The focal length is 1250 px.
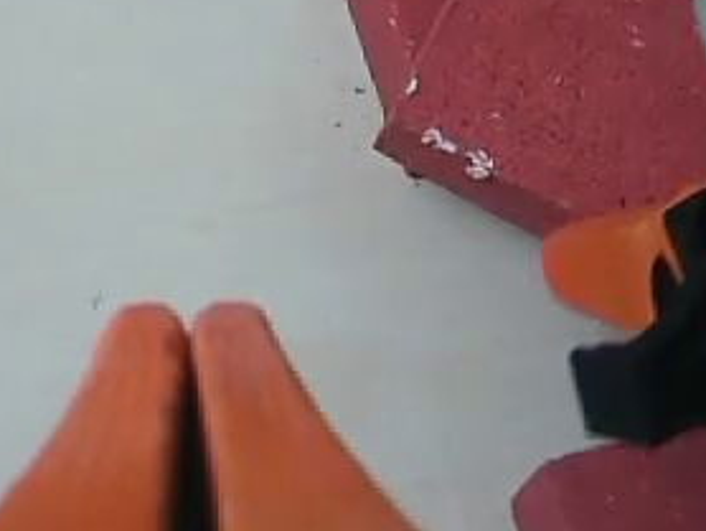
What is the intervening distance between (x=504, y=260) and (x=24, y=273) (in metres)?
0.187

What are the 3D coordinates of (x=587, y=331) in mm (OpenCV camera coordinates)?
(87, 23, 500)

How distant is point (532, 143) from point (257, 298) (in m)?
0.120

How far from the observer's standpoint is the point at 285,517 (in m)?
0.083

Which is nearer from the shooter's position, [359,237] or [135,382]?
[135,382]

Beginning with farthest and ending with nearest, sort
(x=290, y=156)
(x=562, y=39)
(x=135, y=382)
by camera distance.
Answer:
(x=290, y=156) → (x=562, y=39) → (x=135, y=382)

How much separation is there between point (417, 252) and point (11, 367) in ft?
0.535

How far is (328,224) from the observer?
50.6 cm

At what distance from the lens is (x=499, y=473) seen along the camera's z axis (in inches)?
18.59

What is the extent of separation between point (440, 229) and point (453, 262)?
0.015 m

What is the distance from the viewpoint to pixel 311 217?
50.6 cm

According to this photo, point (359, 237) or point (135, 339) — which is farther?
point (359, 237)

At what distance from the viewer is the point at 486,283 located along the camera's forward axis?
1.652ft

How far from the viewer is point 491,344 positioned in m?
0.493

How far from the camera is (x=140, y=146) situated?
510mm

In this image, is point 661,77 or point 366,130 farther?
point 366,130

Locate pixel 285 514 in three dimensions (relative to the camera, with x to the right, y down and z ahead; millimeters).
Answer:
(-4, 16, 83)

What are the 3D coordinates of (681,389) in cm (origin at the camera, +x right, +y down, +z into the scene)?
(7.4, 2.7, 30.9)

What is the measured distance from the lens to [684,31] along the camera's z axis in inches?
18.11

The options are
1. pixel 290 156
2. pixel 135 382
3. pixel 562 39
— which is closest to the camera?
pixel 135 382

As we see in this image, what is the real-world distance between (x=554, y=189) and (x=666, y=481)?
9.9 centimetres

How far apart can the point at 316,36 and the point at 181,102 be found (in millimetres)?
69

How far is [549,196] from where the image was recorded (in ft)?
1.474
